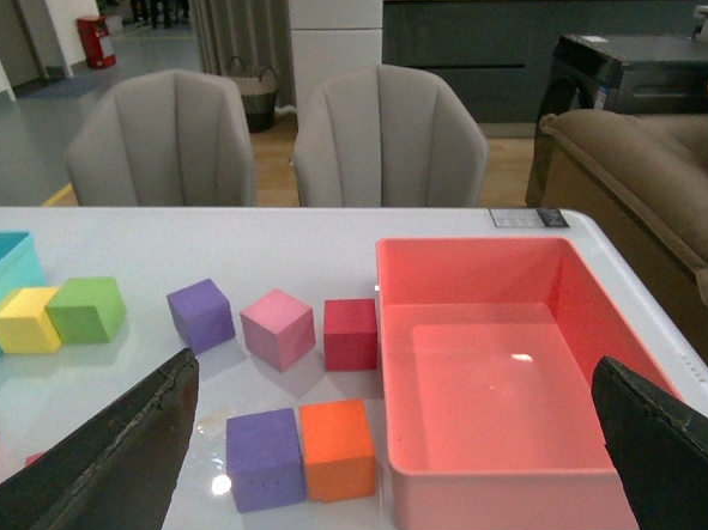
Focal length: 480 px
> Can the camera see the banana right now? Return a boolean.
False
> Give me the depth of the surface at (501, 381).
The depth is 21.5 inches.
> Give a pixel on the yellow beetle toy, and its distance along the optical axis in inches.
The camera can't see the yellow beetle toy from here.
